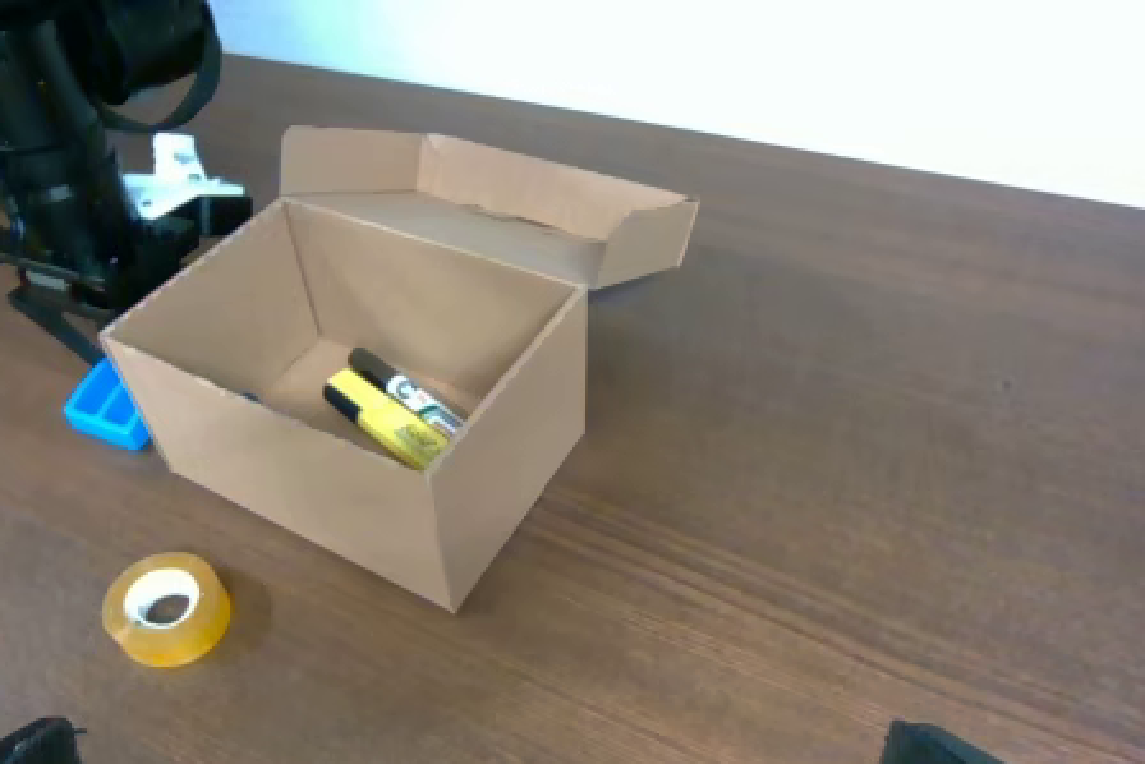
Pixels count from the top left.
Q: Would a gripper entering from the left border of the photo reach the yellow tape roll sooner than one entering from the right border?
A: yes
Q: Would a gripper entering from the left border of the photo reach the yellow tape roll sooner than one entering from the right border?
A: yes
